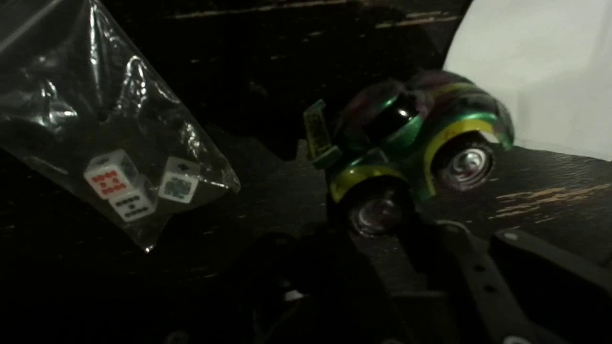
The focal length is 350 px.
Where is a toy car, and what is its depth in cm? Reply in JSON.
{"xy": [411, 145], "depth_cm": 13.4}
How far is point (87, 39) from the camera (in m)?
0.138
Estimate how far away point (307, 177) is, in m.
0.203
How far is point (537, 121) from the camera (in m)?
0.215
